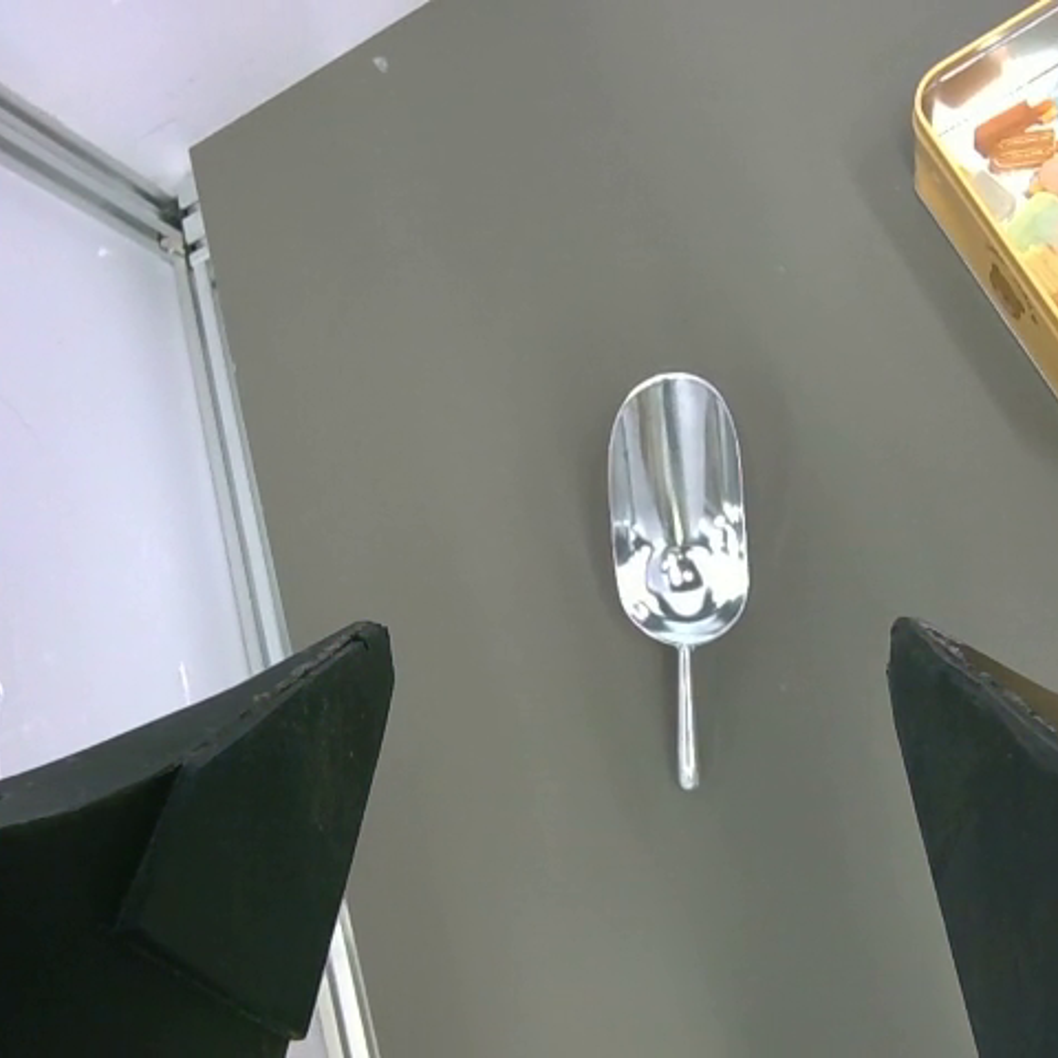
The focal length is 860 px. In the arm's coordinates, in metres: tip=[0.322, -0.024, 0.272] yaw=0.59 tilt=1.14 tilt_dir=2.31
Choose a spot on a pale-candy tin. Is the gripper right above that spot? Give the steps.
Pale-candy tin: pixel (1019, 287)
Spot straight below the gripper: (824, 705)
Error right in the image ≈ 0.093 m
Error up in the image ≈ 0.163 m
Image right, in the arm's axes = (cos(yaw), sin(yaw)) = (cos(0.59), sin(0.59)) = (0.831, 0.556)
Image up, in the arm's axes = (-sin(yaw), cos(yaw)) = (-0.556, 0.831)
Move = error right × image right + error up × image up = 0.093 × (0.831, 0.556) + 0.163 × (-0.556, 0.831) = (-0.013, 0.187) m
Target = tip + move = (0.322, -0.024) + (-0.013, 0.187) = (0.309, 0.163) m
Length of the move = √((-0.013)² + 0.187²) = 0.187 m
Lined up (within 0.02 m)? 0.187 ≥ 0.02, so no
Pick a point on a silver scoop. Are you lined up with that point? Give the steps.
Silver scoop: pixel (677, 519)
Spot straight below the gripper: (824, 705)
Error right in the image ≈ -0.054 m
Error up in the image ≈ 0.079 m
Image right, in the arm's axes = (cos(yaw), sin(yaw)) = (cos(0.59), sin(0.59)) = (0.831, 0.556)
Image up, in the arm's axes = (-sin(yaw), cos(yaw)) = (-0.556, 0.831)
Move = error right × image right + error up × image up = -0.054 × (0.831, 0.556) + 0.079 × (-0.556, 0.831) = (-0.089, 0.036) m
Target = tip + move = (0.322, -0.024) + (-0.089, 0.036) = (0.233, 0.012) m
Length of the move = √((-0.089)² + 0.036²) = 0.096 m
Lined up (within 0.02 m)? 0.096 ≥ 0.02, so no
